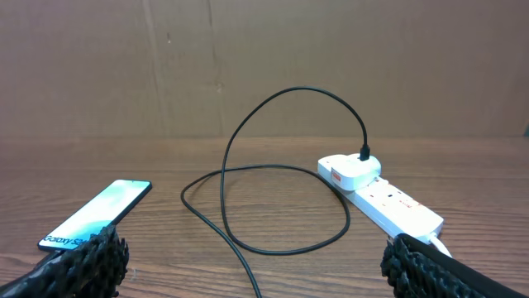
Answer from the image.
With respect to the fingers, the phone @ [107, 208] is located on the left.
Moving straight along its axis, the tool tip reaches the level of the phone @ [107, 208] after 25.9 centimeters.
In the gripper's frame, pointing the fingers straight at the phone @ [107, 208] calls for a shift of 23.7 centimeters left and 18.2 centimeters down.
